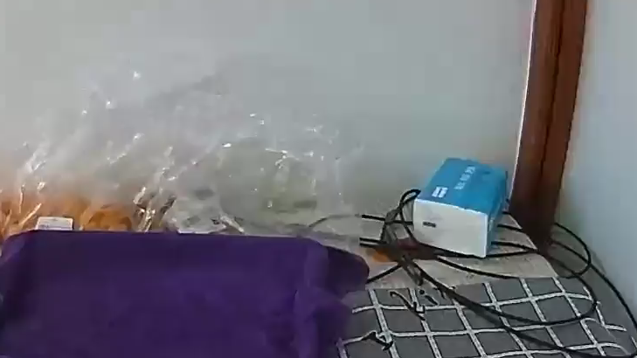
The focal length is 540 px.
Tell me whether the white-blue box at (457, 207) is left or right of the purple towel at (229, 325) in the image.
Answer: Right
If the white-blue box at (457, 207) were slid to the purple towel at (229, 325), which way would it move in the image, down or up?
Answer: Down
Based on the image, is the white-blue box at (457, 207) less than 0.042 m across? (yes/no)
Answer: No
